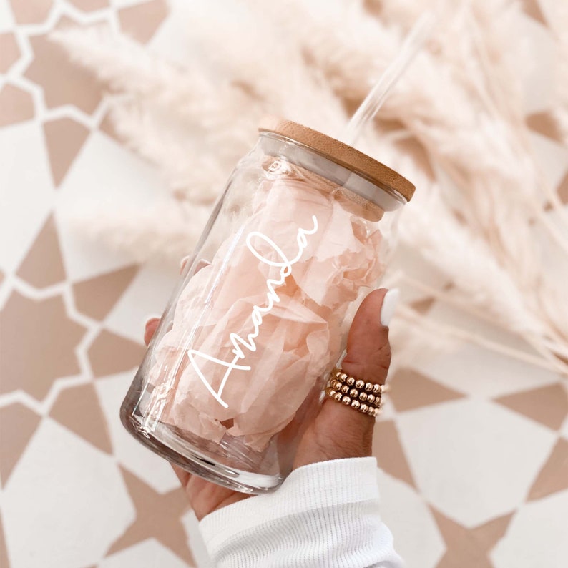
How far does the wooden lid at column 340, row 154 extend at its longest in millimetres? A rough figure will do. Leave out the unit.
61
From this photo, how wide is the clear glass cup at column 266, row 309 in millimetres? A rough figure will do. Leave out the unit.
66
Measure longest side of the clear glass cup at column 266, row 309. Report lengths in millimetres. A rough figure will do. Leave out the unit.
134
Say the depth of the ribbed cuff at column 295, row 497. Report lengths in millimetres. A rough figure will do. Leave out the unit.
327
